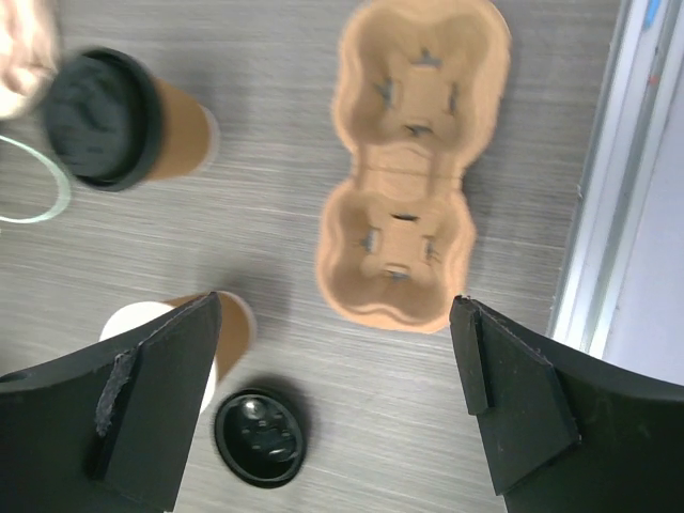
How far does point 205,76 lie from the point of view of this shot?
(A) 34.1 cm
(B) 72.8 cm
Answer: A
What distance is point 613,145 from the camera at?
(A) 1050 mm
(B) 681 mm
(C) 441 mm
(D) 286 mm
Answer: D
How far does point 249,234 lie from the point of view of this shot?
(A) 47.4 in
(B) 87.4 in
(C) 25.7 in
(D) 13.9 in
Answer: D
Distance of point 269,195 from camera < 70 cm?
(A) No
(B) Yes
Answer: B
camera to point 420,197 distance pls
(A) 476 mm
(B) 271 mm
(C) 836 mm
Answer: B
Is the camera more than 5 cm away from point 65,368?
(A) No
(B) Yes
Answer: B
